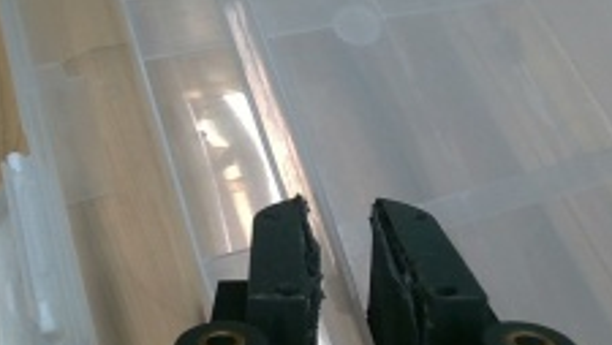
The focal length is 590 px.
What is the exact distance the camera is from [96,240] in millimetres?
276

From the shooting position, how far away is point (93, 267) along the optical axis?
26.9cm

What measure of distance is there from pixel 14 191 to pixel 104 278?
0.306 ft

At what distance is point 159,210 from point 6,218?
8.5 cm

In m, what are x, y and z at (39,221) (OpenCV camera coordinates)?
(-0.083, 0.015, 0.180)

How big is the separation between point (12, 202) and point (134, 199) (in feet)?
0.35

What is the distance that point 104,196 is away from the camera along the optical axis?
287 millimetres

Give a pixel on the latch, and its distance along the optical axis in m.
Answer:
[9,294], 0.203 m

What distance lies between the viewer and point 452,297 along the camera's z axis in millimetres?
78

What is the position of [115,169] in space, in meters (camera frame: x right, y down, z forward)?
(-0.096, -0.001, 0.296)

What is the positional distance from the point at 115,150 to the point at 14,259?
102 millimetres

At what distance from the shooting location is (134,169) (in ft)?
0.98

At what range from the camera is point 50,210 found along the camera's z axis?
0.18 m

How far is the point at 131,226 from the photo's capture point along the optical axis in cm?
28.2

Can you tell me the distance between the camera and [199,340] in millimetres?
72
